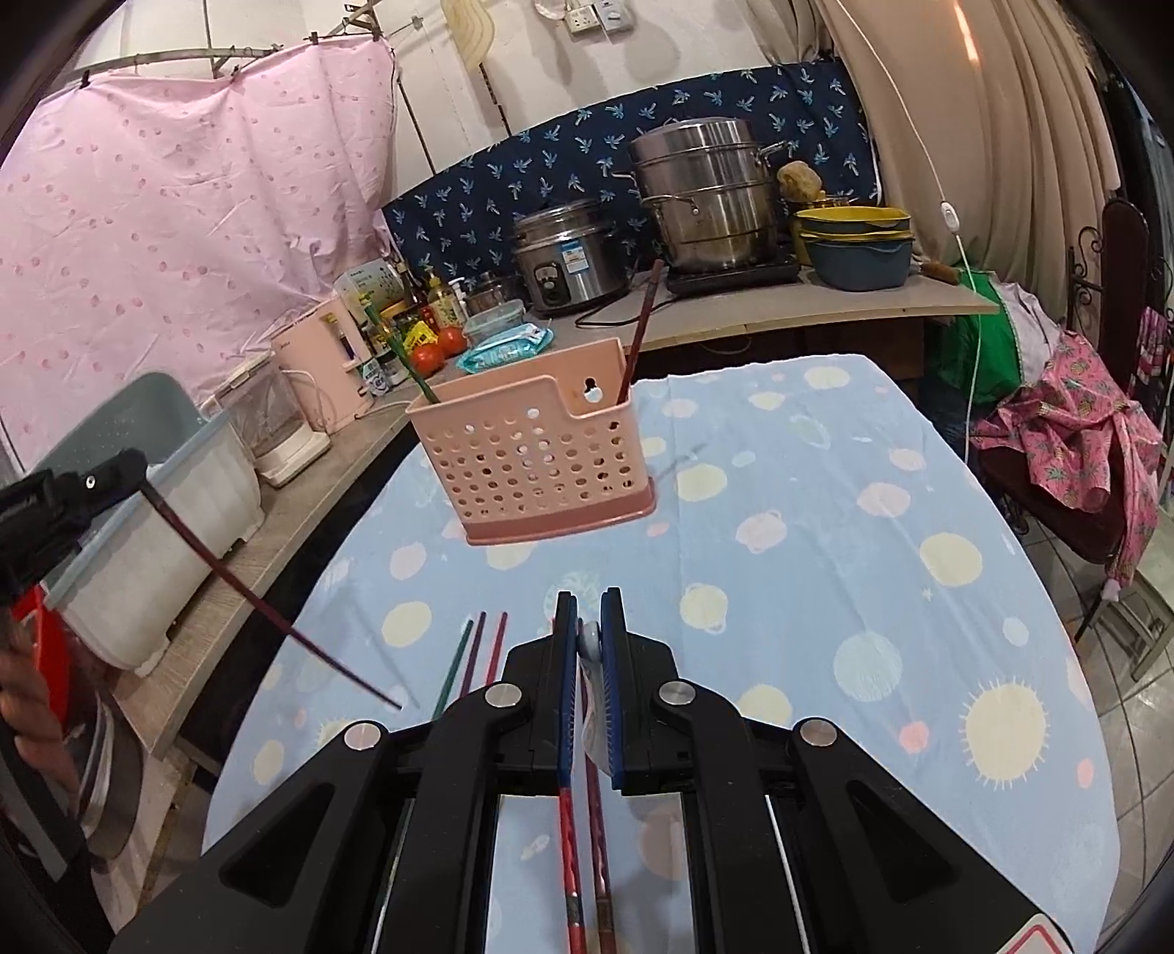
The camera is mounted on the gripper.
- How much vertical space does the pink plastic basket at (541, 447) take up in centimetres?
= 14.2
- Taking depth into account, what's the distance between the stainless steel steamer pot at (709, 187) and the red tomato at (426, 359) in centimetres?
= 70.7
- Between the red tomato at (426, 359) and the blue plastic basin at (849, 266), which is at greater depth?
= red tomato
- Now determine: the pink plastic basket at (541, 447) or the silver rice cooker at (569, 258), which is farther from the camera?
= silver rice cooker
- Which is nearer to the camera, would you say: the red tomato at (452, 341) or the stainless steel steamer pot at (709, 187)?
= stainless steel steamer pot
